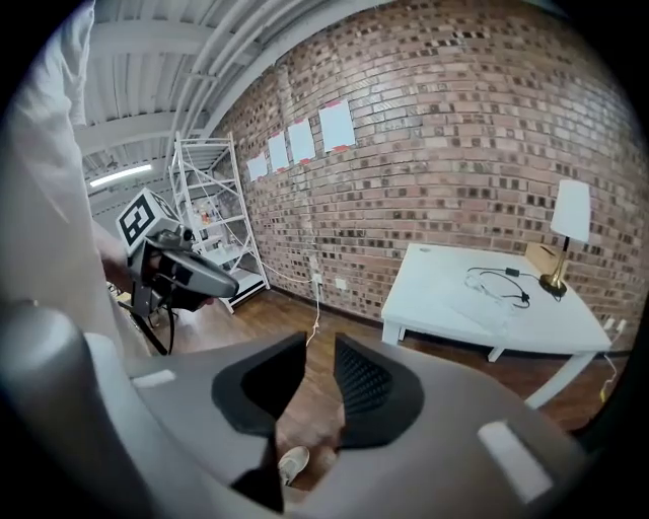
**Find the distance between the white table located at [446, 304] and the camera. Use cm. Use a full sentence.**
Looking through the camera, the white table located at [446, 304] is about 35.4cm away.

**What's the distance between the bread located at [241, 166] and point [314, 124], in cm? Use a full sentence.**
I can't find the bread in this picture.

